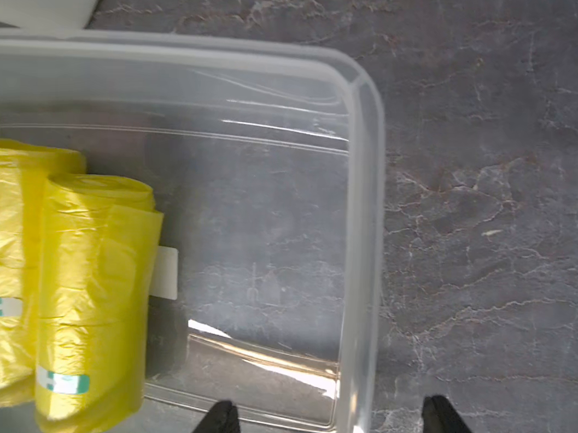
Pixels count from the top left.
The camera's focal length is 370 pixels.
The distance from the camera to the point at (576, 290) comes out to 16 centimeters.
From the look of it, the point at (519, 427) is 18 centimeters from the camera.
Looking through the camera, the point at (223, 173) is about 22 centimeters away.
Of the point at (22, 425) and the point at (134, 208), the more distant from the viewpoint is the point at (22, 425).
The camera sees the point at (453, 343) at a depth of 18 centimeters.
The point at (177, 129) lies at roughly 22 centimeters from the camera.
